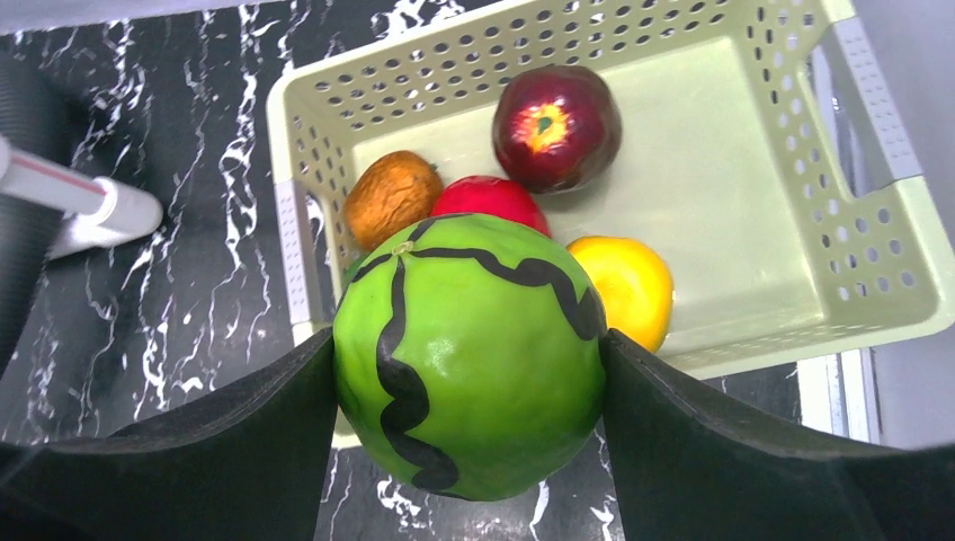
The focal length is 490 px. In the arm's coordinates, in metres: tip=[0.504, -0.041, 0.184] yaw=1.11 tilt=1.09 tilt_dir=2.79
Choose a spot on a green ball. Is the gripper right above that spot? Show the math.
Green ball: pixel (467, 355)
Where the gripper would land: (472, 337)
Error right in the picture ≈ 0.008 m
Error up in the picture ≈ -0.007 m
Picture right, in the arm's axes = (cos(yaw), sin(yaw)) = (cos(1.11), sin(1.11)) = (0.445, 0.896)
Picture up, in the arm's axes = (-sin(yaw), cos(yaw)) = (-0.896, 0.445)
Move = error right × picture right + error up × picture up = 0.008 × (0.445, 0.896) + (-0.007) × (-0.896, 0.445) = (0.010, 0.004) m
Target = tip + move = (0.504, -0.041) + (0.010, 0.004) = (0.514, -0.037) m
Distance to move = √(0.010² + 0.004²) = 0.011 m
Lined up (within 0.02 m)? 0.011 < 0.02, so yes
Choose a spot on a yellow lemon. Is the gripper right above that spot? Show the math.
Yellow lemon: pixel (626, 287)
Where the gripper would land: (472, 337)
Error right in the picture ≈ 0.059 m
Error up in the picture ≈ 0.032 m
Picture right, in the arm's axes = (cos(yaw), sin(yaw)) = (cos(1.11), sin(1.11)) = (0.445, 0.896)
Picture up, in the arm's axes = (-sin(yaw), cos(yaw)) = (-0.896, 0.445)
Move = error right × picture right + error up × picture up = 0.059 × (0.445, 0.896) + 0.032 × (-0.896, 0.445) = (-0.002, 0.067) m
Target = tip + move = (0.504, -0.041) + (-0.002, 0.067) = (0.502, 0.026) m
Distance to move = √((-0.002)² + 0.067²) = 0.067 m
Lined up (within 0.02 m)? 0.067 ≥ 0.02, so no
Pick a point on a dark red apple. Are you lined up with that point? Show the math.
Dark red apple: pixel (554, 126)
Where the gripper would land: (472, 337)
Error right in the picture ≈ 0.026 m
Error up in the picture ≈ 0.109 m
Picture right, in the arm's axes = (cos(yaw), sin(yaw)) = (cos(1.11), sin(1.11)) = (0.445, 0.896)
Picture up, in the arm's axes = (-sin(yaw), cos(yaw)) = (-0.896, 0.445)
Move = error right × picture right + error up × picture up = 0.026 × (0.445, 0.896) + 0.109 × (-0.896, 0.445) = (-0.086, 0.072) m
Target = tip + move = (0.504, -0.041) + (-0.086, 0.072) = (0.418, 0.031) m
Distance to move = √((-0.086)² + 0.072²) = 0.112 m
Lined up (within 0.02 m)? 0.112 ≥ 0.02, so no
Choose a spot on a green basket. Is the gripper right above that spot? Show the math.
Green basket: pixel (720, 338)
Where the gripper would land: (472, 337)
Error right in the picture ≈ 0.116 m
Error up in the picture ≈ 0.010 m
Picture right, in the arm's axes = (cos(yaw), sin(yaw)) = (cos(1.11), sin(1.11)) = (0.445, 0.896)
Picture up, in the arm's axes = (-sin(yaw), cos(yaw)) = (-0.896, 0.445)
Move = error right × picture right + error up × picture up = 0.116 × (0.445, 0.896) + 0.010 × (-0.896, 0.445) = (0.043, 0.108) m
Target = tip + move = (0.504, -0.041) + (0.043, 0.108) = (0.547, 0.067) m
Distance to move = √(0.043² + 0.108²) = 0.116 m
Lined up (within 0.02 m)? 0.116 ≥ 0.02, so no
